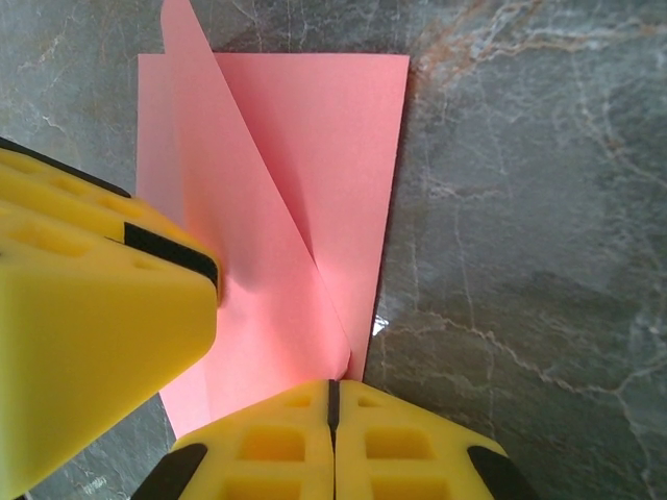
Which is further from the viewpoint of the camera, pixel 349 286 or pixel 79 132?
pixel 79 132

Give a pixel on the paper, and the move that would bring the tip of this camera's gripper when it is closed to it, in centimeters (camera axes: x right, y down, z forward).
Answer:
(314, 136), offset (-0.5, -5.9, -0.7)

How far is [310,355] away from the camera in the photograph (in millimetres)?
94

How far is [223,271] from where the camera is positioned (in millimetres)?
104

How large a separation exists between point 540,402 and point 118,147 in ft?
0.481

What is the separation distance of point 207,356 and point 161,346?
5.8cm

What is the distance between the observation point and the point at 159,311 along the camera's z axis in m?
0.067

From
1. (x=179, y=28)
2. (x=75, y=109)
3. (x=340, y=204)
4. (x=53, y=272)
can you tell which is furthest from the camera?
(x=75, y=109)

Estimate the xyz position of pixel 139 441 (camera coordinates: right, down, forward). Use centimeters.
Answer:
(-8.4, 8.3, 17.1)

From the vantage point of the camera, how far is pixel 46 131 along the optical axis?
180mm

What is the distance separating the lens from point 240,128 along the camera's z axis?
96 mm

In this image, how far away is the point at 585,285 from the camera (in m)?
0.060

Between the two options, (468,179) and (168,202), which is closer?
(468,179)

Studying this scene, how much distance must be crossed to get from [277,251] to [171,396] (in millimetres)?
86

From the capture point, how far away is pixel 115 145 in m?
0.143

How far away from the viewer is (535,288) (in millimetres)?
65

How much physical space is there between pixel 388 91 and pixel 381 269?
0.111ft

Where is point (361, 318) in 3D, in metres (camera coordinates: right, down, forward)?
(0.005, 0.015, 0.087)
